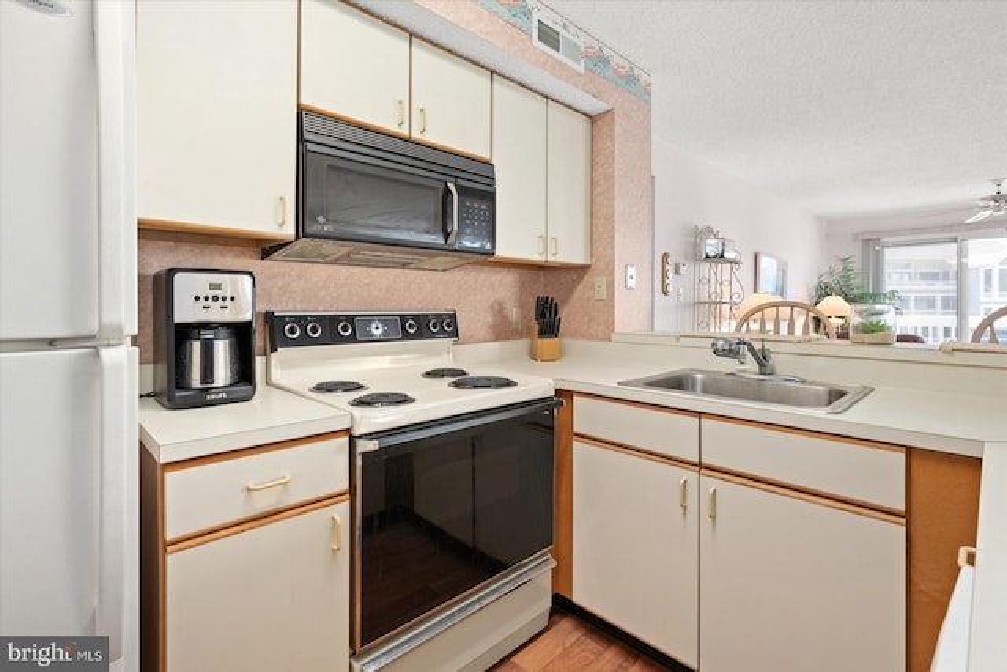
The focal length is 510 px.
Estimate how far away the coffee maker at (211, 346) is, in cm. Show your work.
Endpoints: (204, 268), (204, 406)
Real span ≈ 35.7 cm
Span in pixels = 406 - 268 = 138 px
Distance from the camera = focal length * real span / span in pixels = 510 * 35.7 / 138 = 131.9 cm
